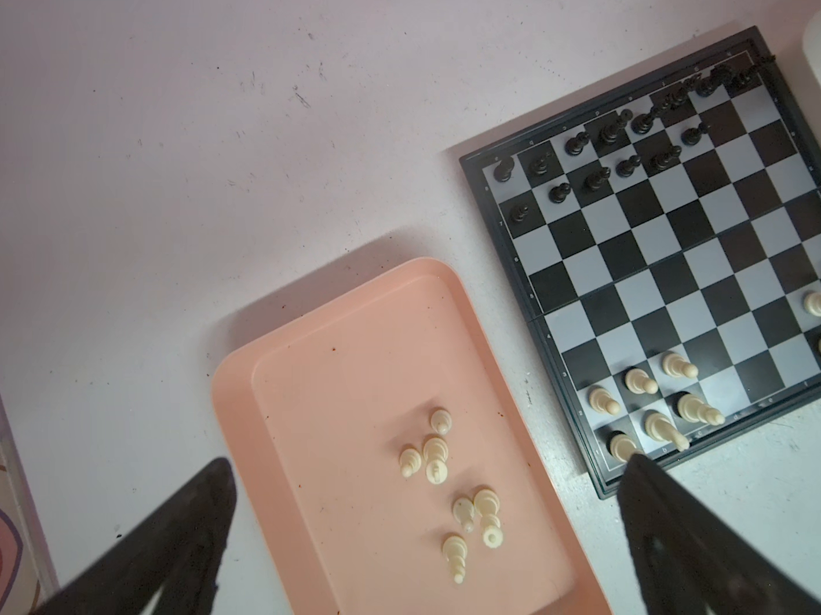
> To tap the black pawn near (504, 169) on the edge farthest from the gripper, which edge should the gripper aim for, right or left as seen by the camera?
Right.
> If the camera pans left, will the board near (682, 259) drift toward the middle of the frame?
No.
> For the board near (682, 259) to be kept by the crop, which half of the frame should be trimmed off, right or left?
Left.
